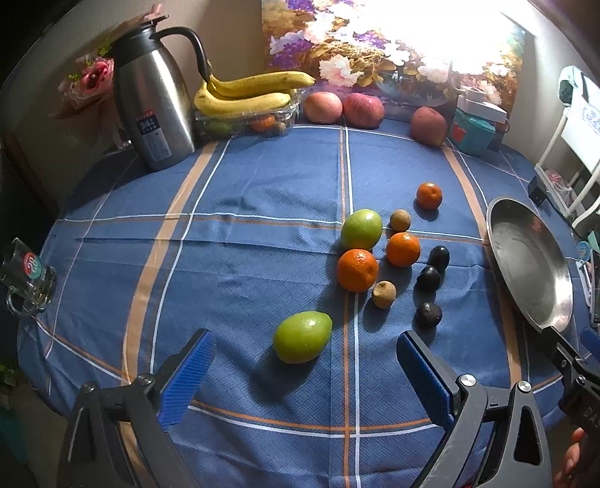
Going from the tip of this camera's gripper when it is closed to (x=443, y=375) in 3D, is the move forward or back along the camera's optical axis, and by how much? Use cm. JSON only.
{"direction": "back", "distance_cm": 6.1}

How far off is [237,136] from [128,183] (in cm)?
22.7

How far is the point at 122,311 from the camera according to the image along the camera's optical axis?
0.206 meters

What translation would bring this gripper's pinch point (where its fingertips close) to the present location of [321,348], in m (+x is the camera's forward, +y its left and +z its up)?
(0.045, -0.015, -0.032)

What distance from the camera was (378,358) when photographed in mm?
189

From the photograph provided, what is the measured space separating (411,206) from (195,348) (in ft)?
0.946

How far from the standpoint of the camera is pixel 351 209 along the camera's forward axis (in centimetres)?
27.1

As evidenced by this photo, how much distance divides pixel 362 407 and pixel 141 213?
373 mm

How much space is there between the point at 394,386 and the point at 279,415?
10.4 centimetres

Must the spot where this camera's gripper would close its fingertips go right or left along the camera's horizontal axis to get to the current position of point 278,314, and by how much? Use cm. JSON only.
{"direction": "left", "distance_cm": 2.3}

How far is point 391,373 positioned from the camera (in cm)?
18.1

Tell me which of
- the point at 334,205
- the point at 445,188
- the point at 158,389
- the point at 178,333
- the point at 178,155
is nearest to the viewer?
the point at 158,389

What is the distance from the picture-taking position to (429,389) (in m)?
0.073

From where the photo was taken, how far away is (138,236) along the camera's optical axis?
0.257 meters

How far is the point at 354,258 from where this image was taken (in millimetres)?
199

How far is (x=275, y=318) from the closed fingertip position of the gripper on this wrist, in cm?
8.4

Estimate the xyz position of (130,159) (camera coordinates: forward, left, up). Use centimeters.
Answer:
(36.0, 37.9, 22.8)

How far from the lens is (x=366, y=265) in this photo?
19.7cm

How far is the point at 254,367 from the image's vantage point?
7.31 inches

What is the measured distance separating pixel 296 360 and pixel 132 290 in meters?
0.210

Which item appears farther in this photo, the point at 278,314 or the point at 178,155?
the point at 178,155

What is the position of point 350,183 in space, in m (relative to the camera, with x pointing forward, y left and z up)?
(0.294, -0.063, 0.109)

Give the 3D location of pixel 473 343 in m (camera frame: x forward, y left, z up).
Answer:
(0.187, -0.182, -0.085)

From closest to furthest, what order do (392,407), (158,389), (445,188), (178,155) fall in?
1. (158,389)
2. (392,407)
3. (445,188)
4. (178,155)

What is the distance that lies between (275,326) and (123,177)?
0.423 metres

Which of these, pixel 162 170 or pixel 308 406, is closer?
pixel 308 406
